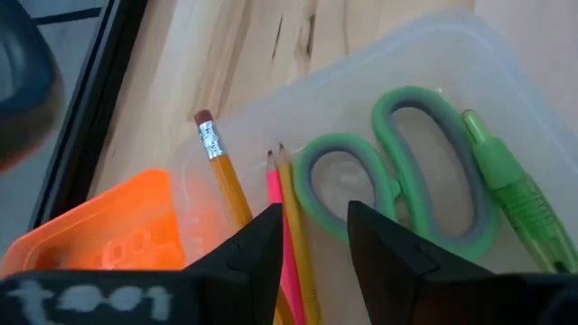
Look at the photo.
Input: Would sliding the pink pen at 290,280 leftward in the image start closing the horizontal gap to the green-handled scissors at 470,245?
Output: no
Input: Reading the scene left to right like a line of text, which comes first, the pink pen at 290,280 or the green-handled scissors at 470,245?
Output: the pink pen
